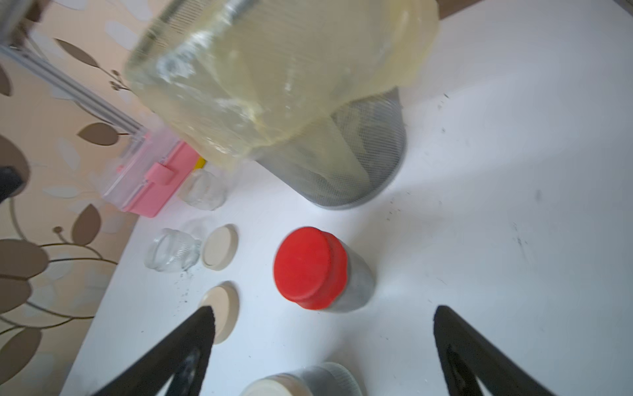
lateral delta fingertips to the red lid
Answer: Left by 11 mm.
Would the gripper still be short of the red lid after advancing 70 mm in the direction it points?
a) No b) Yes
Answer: b) Yes
